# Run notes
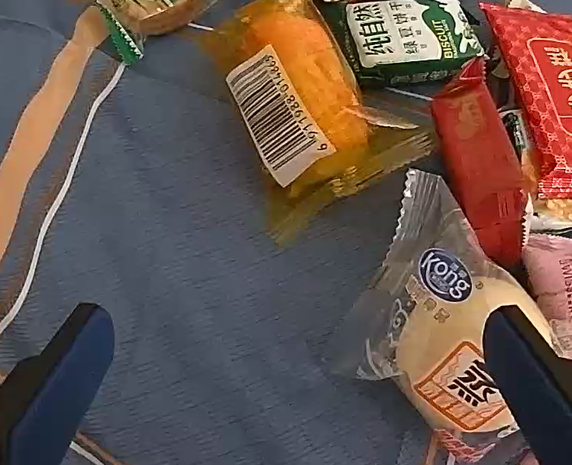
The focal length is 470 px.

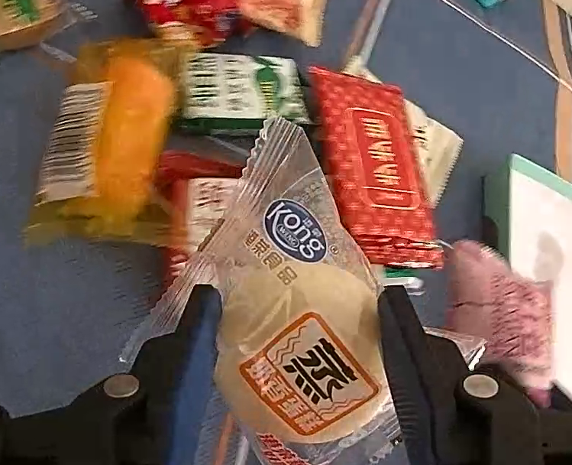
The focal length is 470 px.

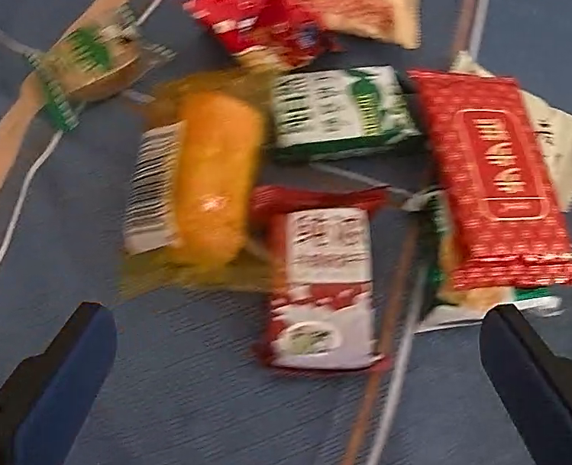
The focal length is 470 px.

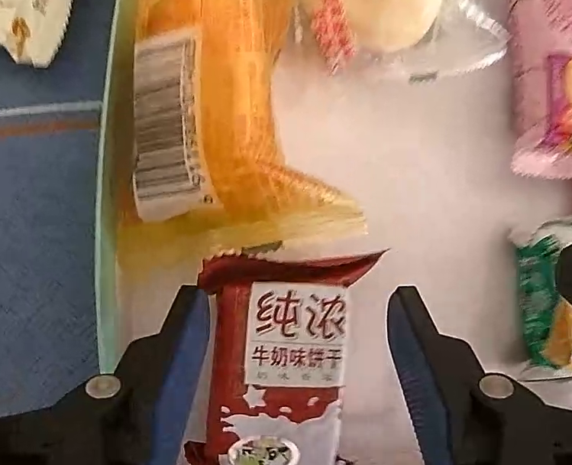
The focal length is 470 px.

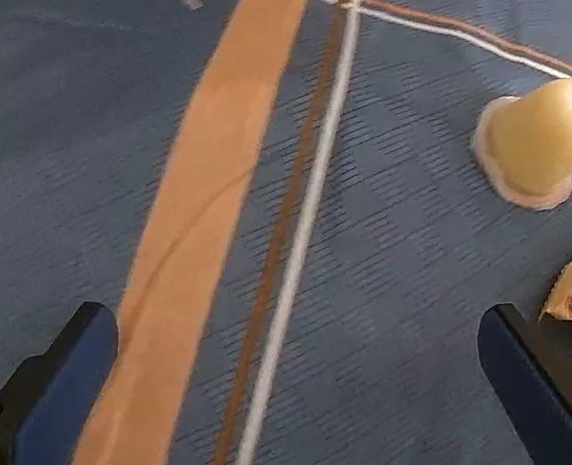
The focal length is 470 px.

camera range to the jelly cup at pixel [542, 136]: 136 mm
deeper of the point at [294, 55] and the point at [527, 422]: The point at [294, 55]
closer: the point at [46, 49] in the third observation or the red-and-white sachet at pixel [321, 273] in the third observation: The red-and-white sachet at pixel [321, 273] in the third observation
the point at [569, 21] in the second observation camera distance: 462 mm
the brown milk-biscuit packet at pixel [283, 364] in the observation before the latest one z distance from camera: 136 mm
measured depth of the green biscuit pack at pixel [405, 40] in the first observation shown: 202 mm
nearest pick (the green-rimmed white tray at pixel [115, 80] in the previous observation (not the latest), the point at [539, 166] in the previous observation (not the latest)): The green-rimmed white tray at pixel [115, 80] in the previous observation (not the latest)
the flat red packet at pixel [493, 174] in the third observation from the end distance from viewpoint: 190 mm
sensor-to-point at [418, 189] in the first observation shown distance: 146 mm
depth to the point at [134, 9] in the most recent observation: 161 mm
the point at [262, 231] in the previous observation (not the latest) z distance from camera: 131 mm
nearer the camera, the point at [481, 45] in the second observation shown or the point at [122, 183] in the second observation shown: The point at [122, 183] in the second observation shown
